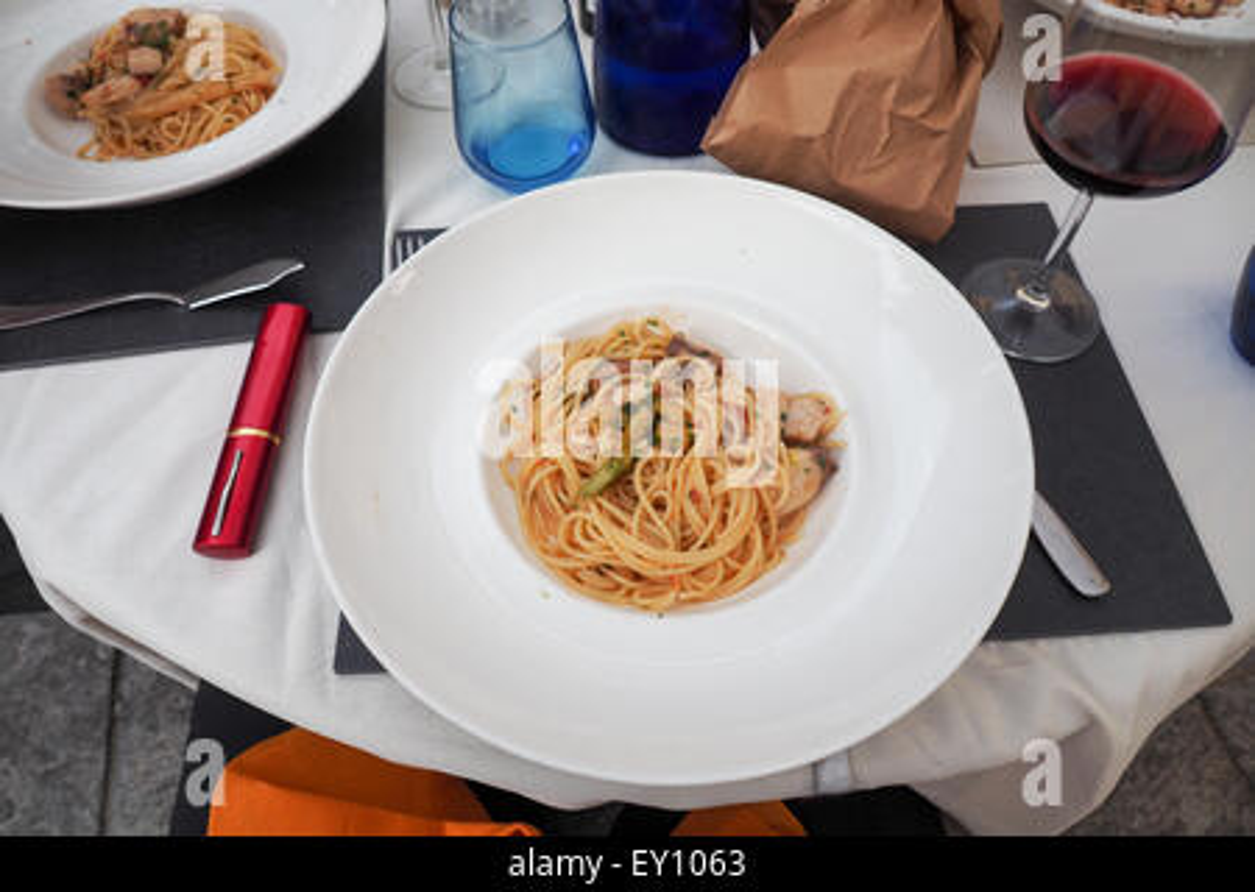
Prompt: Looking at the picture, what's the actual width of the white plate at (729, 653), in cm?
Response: 28.7 centimetres

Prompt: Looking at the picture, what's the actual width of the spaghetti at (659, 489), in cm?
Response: 12.2 centimetres

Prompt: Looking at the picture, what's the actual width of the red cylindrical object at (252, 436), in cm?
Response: 2.3 centimetres

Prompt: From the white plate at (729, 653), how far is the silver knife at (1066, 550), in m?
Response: 0.145 metres

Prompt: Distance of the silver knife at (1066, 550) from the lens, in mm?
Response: 458 millimetres

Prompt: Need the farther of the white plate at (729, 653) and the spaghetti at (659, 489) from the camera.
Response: The spaghetti

